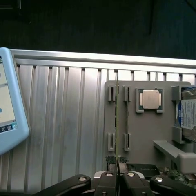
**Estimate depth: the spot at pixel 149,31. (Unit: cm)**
123.5

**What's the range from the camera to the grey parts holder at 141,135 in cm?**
37.1

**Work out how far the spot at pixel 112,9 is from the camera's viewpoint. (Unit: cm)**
125.7

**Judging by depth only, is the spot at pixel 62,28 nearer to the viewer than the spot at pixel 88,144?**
No.

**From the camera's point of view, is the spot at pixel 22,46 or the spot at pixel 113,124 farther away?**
spot at pixel 22,46

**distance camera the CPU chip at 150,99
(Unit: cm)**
36.2

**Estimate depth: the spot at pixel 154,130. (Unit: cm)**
37.1

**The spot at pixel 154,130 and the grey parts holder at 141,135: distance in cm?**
3.1

